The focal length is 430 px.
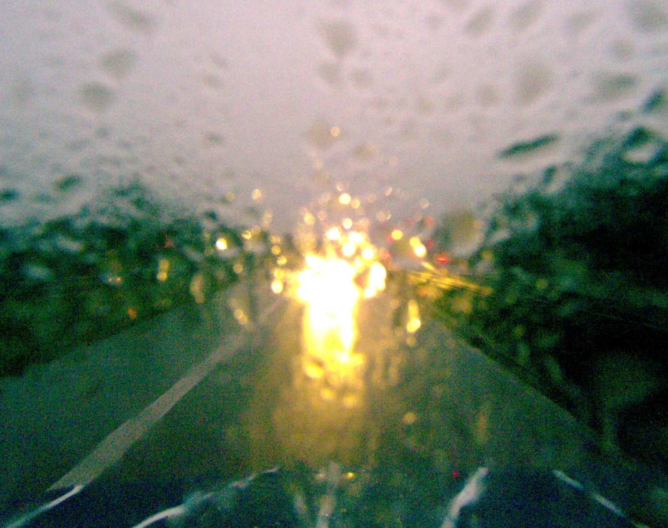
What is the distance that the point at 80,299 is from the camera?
57.9 feet

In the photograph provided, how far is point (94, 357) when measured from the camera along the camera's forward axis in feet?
24.8

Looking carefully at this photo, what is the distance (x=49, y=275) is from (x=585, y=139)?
1988 inches

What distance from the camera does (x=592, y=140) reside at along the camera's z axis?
4343cm

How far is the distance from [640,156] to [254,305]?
3722 centimetres

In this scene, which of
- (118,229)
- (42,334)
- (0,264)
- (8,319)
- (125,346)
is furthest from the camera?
(118,229)

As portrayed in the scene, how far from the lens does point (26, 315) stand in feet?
45.8

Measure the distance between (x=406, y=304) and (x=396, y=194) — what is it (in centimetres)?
975

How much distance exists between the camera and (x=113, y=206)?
39716 mm

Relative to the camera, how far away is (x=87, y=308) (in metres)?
14.7

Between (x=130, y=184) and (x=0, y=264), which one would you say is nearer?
(x=0, y=264)

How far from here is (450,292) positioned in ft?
35.6

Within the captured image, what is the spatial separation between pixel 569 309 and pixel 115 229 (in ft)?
150

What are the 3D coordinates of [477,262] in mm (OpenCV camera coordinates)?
(14039, -162, 42190)

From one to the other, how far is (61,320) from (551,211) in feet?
128

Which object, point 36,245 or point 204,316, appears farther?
point 36,245

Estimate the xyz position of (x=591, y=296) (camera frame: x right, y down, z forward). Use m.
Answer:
(8.32, 1.04, 13.89)

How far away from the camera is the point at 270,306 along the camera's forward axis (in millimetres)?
13130

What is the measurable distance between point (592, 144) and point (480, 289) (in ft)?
134

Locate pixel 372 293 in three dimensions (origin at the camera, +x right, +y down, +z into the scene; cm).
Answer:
(143, 105, 1581)

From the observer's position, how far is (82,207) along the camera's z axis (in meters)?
40.7

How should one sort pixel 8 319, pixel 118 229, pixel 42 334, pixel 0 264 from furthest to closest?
1. pixel 118 229
2. pixel 0 264
3. pixel 8 319
4. pixel 42 334
